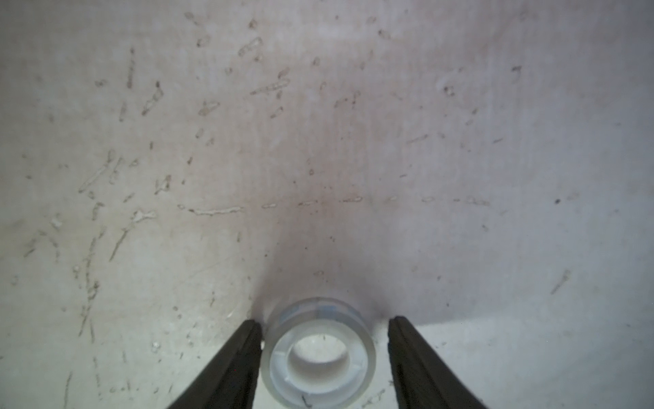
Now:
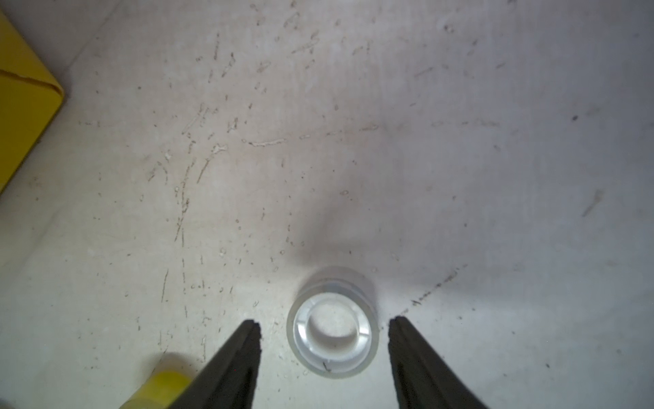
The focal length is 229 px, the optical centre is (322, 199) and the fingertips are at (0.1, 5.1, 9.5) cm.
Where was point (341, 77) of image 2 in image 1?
[318, 134]
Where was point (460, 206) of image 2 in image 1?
[444, 285]
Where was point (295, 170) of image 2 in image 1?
[256, 246]
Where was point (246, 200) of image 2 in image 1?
[187, 282]
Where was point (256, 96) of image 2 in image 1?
[199, 148]
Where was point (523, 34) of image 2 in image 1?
[524, 109]
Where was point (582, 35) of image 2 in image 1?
[577, 118]
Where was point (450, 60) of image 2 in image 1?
[447, 128]
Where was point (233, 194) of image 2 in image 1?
[168, 275]
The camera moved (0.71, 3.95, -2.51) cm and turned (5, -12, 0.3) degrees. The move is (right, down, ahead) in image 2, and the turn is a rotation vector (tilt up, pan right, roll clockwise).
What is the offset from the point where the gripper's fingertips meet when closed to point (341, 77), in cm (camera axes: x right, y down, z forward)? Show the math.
In image 1: (318, 134)
Lens distortion: small
With the camera's turn undone = (318, 134) rotated by (-5, 12, -0.3) degrees = (366, 154)
Disparity in y = 154 − 77 = 77 px
Pixels from centre = 154 − 199 = -45 px
Depth = (focal length × move down − pixels from centre × move ahead) ÷ disparity = (229 × 3.95 − (-45) × (-2.51)) ÷ 77 = (904.55 − 112.95) ÷ 77 = 791.6 ÷ 77 = 10.3 cm
Right of the camera ≈ 0.8 cm
Down from the camera ≈ -5.1 cm
From the fingertips = (right, down, depth) − fingertips = (0.8, -5.1, 10.3) − (0.1, 5.1, 9.5) = (0.7, -10.2, 0.8) cm
Is that point where the fingertips would close? no
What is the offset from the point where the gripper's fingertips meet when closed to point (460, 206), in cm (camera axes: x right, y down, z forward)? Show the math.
In image 1: (444, 285)
Lens distortion: small
With the camera's turn undone = (444, 285) rotated by (-5, 12, -0.3) degrees = (522, 324)
Disparity in y = 324 − 206 = 118 px
Pixels from centre = 324 − 199 = 125 px
Depth = (focal length × move down − pixels from centre × move ahead) ÷ disparity = (229 × 3.95 − 125 × (-2.51)) ÷ 118 = (904.55 − (-313.75)) ÷ 118 = 1218.3 ÷ 118 = 10.3 cm
Right of the camera = (x − centre x) × depth ÷ focal length = (460 − 322) × 10.3 ÷ 229 = 6.2 cm
Down from the camera = (y − centre y) × depth ÷ focal length = (206 − 199) × 10.3 ÷ 229 = 0.3 cm
From the fingertips = (right, down, depth) − fingertips = (6.2, 0.3, 10.3) − (0.1, 5.1, 9.5) = (6.1, -4.8, 0.8) cm
Is that point where the fingertips would close? no
